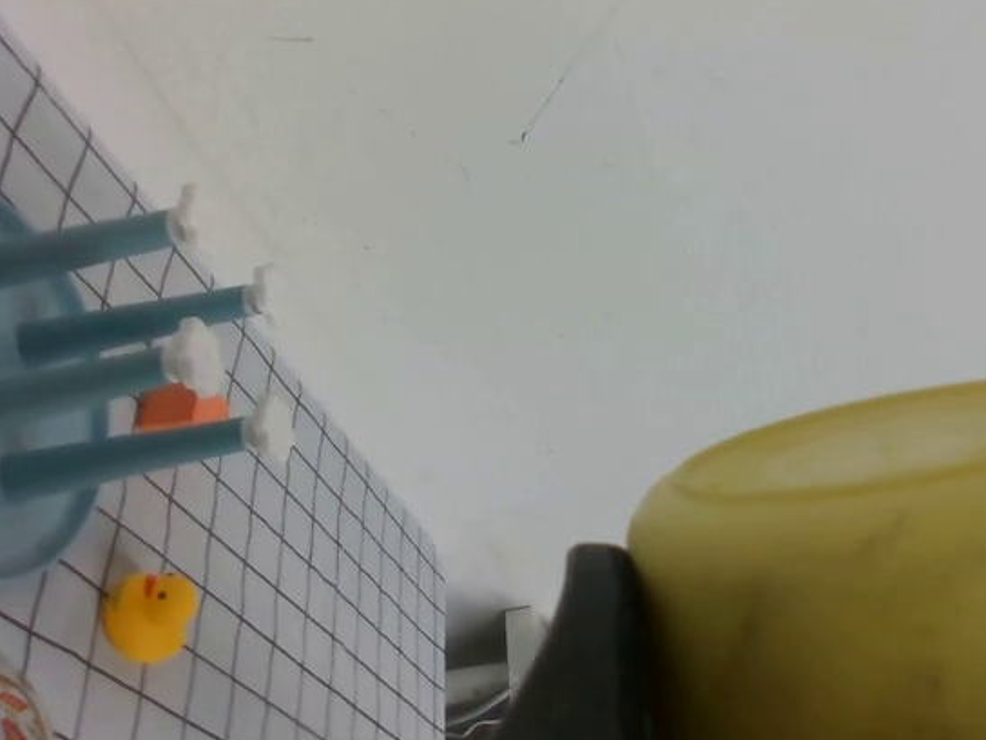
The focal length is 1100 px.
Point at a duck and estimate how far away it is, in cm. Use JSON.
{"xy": [147, 613], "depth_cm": 63.1}
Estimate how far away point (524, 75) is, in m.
0.676
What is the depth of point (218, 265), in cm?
81.1
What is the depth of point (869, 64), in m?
0.673
